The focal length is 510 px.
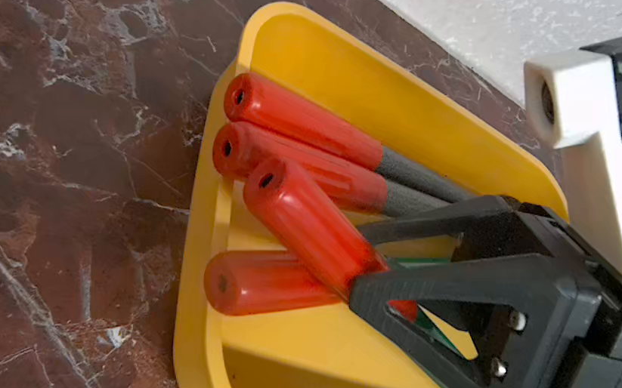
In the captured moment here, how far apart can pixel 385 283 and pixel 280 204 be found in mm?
53

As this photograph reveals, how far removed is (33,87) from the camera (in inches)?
10.37

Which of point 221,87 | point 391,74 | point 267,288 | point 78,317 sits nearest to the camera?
point 267,288

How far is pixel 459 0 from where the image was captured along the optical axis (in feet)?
1.912

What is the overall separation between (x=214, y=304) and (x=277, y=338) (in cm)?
12.0

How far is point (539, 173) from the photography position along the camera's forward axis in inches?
18.67

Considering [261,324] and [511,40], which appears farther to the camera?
[511,40]

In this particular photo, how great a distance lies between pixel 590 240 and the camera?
234mm

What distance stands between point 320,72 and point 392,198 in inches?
4.19

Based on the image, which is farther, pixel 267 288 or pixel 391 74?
pixel 391 74

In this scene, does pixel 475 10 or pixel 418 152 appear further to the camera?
pixel 475 10

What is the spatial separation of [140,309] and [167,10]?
7.60 inches

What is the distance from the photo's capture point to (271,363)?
30.9 centimetres

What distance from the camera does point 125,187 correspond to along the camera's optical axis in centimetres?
28.3

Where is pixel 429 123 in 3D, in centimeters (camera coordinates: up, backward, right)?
(5.3, -42.0, 9.1)

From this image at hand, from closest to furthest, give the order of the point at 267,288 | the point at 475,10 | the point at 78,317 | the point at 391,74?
the point at 267,288 → the point at 78,317 → the point at 391,74 → the point at 475,10

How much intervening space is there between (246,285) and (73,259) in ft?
0.355

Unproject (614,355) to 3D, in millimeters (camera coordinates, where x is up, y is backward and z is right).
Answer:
(-54, -199, 107)

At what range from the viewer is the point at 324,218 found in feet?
0.706

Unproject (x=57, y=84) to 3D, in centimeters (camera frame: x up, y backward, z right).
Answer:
(5.8, -27.3, -14.6)

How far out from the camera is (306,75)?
36.2 centimetres

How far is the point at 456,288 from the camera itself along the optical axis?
0.687ft

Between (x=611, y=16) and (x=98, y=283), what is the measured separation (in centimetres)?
60.3
